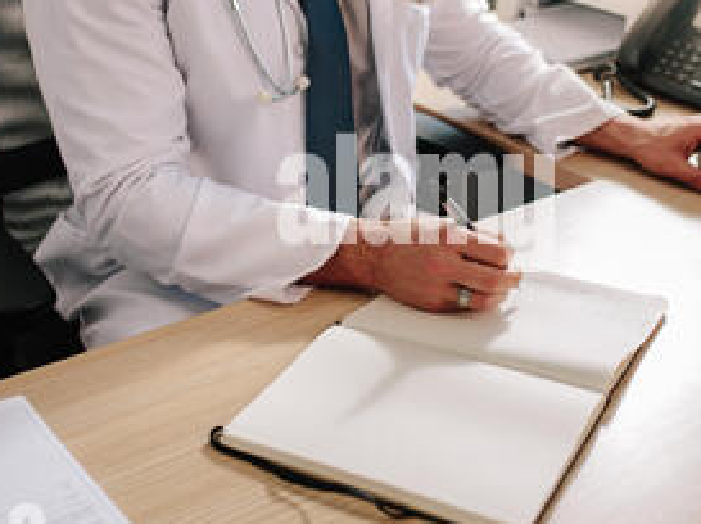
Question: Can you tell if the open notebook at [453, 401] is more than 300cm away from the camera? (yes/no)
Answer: no

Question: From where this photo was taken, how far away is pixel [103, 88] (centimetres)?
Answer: 147cm

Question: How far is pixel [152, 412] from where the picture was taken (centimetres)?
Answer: 127cm

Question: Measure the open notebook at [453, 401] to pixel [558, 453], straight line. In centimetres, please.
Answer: 10cm

